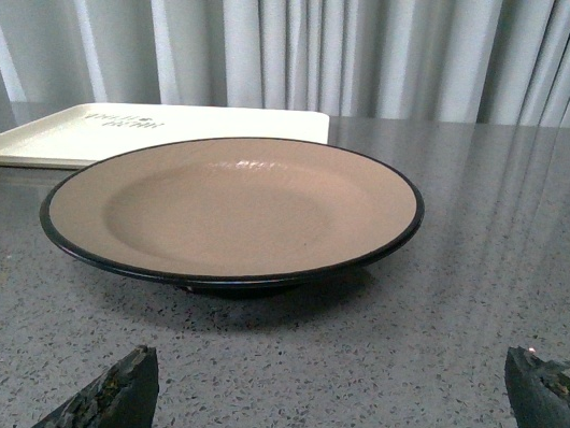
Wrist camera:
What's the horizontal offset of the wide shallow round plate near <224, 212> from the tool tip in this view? Best guess: 54 mm left.
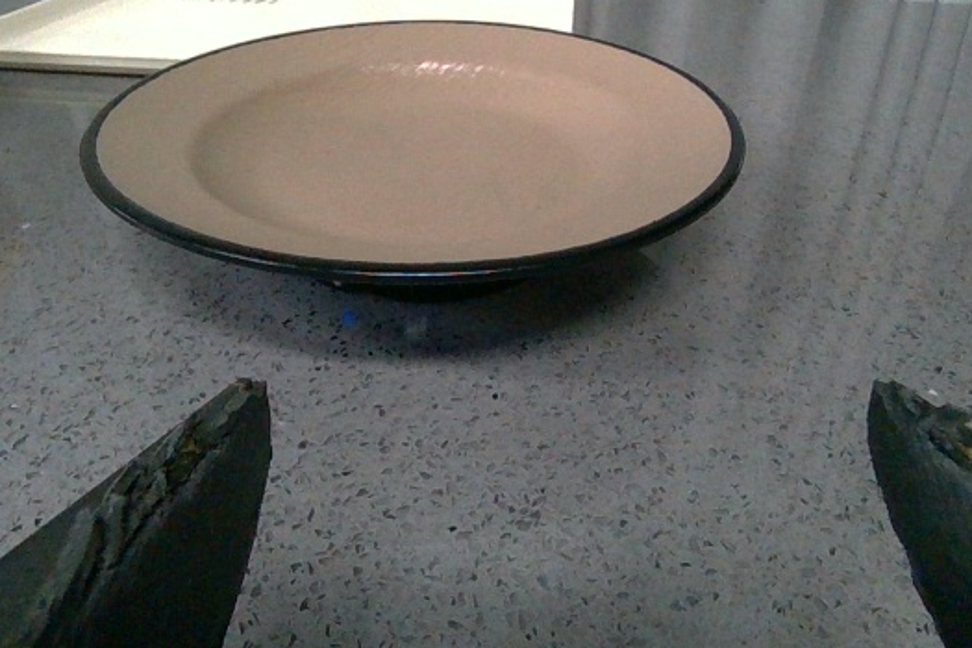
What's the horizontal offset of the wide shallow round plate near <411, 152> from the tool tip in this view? Best guess: 42 mm left.
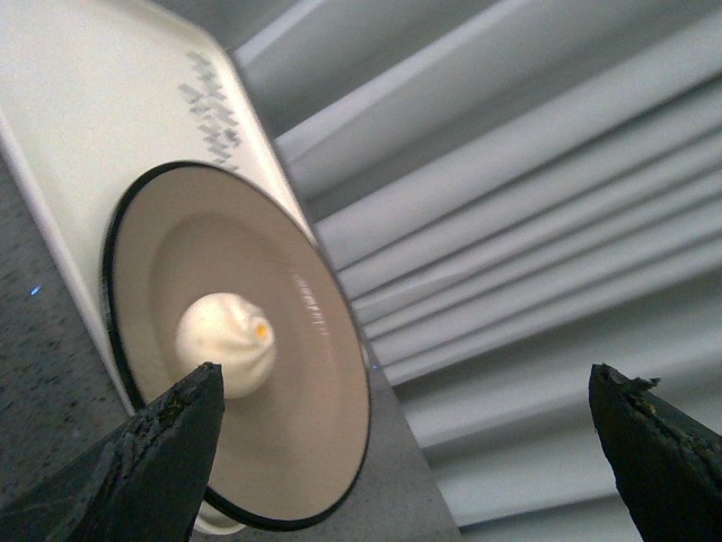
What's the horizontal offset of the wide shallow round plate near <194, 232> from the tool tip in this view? Best guess: 111 mm left.
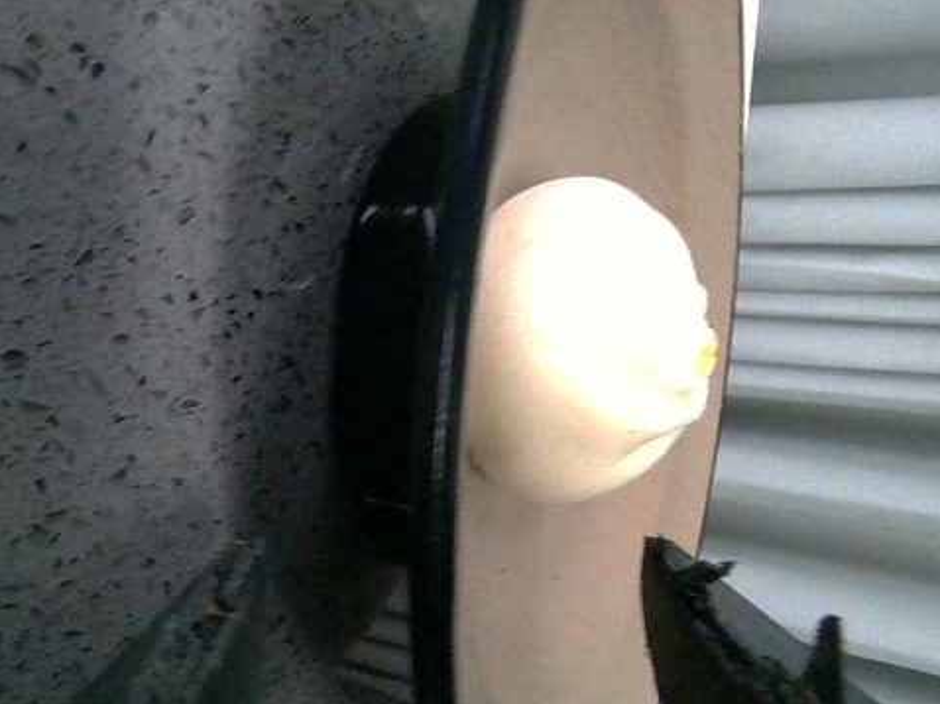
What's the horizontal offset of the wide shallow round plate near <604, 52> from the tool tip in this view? Best guess: 44 mm right.
